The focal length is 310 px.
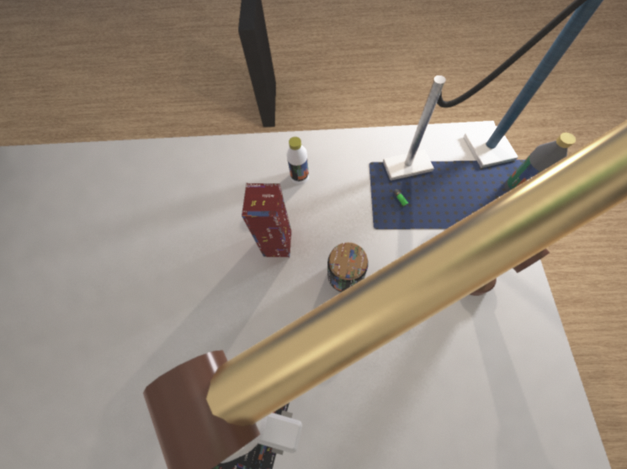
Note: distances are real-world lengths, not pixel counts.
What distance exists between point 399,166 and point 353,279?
1.235 ft

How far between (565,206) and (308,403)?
59.4cm

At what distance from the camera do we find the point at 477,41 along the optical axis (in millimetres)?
2032

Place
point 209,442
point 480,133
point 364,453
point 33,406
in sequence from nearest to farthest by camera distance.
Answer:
point 209,442
point 364,453
point 33,406
point 480,133

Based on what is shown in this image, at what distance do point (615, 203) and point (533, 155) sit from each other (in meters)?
0.603

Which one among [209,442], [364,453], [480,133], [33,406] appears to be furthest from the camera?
[480,133]

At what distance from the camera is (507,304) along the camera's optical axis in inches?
27.62

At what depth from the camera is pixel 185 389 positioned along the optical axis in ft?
0.672

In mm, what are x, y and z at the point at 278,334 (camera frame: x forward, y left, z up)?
(219, 25, -71)

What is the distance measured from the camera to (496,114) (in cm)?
177.5

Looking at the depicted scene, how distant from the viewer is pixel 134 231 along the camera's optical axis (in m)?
0.820

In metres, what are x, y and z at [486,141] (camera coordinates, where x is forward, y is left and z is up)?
(0.871, -0.478, 0.257)

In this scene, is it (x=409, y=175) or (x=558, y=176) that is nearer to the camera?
(x=558, y=176)

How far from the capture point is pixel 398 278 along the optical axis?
0.681 feet

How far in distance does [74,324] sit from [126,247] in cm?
20.6

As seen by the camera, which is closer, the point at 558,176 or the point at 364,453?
the point at 558,176

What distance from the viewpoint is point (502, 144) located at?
2.839 feet

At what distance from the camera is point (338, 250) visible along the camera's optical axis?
0.651 metres

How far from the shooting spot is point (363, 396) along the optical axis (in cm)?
63.8

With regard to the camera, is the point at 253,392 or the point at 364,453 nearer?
the point at 253,392

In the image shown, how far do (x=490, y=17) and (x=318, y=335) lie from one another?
272.6cm

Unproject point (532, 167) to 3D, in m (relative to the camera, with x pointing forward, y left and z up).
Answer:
(0.720, -0.502, 0.153)

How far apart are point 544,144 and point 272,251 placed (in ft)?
2.157
